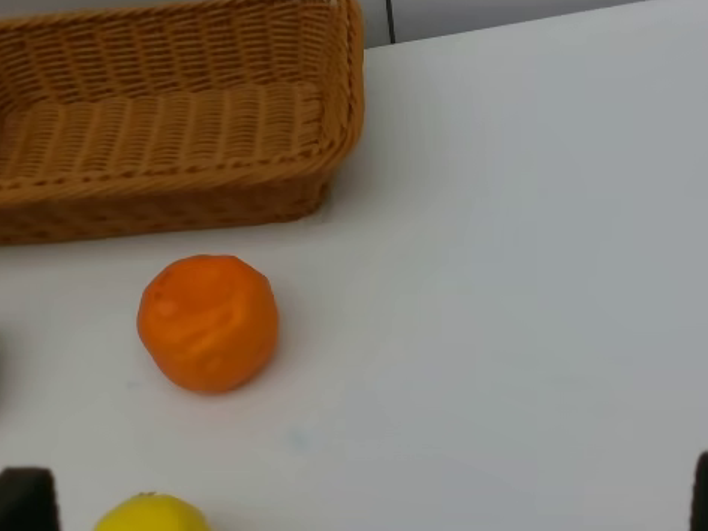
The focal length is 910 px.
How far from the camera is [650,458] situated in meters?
0.43

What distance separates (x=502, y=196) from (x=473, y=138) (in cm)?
6.0

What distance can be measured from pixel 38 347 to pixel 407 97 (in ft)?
0.98

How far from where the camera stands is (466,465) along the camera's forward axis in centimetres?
43.2

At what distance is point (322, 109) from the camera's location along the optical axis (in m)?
0.64

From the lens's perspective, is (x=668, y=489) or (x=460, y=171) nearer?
(x=668, y=489)

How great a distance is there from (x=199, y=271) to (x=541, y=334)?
0.18 metres

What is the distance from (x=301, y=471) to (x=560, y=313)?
0.16 meters

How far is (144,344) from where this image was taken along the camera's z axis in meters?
0.46

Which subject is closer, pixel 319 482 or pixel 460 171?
pixel 319 482

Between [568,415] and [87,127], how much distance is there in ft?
1.30

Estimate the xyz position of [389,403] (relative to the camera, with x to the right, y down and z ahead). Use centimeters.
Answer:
(1.8, 7.0, 46.0)

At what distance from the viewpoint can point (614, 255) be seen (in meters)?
0.52

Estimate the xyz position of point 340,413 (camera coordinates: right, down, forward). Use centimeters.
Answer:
(-0.7, 7.5, 45.9)

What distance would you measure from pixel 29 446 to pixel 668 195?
15.16 inches

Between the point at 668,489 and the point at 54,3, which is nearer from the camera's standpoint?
the point at 668,489

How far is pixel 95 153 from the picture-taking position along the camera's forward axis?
2.073ft

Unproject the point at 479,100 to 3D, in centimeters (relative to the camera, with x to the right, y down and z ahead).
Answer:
(8.7, -11.4, 63.1)

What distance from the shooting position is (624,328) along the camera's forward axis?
48.0 cm

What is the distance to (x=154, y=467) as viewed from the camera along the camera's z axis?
0.45m

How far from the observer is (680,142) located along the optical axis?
0.58m
